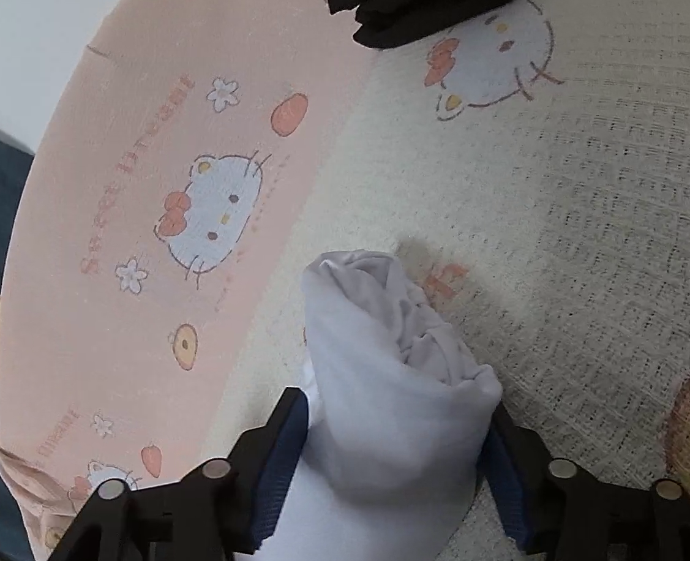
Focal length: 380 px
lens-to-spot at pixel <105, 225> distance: 51 cm
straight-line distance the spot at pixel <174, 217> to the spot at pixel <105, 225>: 12 cm
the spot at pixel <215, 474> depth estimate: 8 cm
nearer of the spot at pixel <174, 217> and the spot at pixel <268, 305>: the spot at pixel <268, 305>
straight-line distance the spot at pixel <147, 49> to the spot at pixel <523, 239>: 60 cm
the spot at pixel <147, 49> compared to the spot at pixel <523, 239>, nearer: the spot at pixel <523, 239>
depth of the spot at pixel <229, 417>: 38 cm
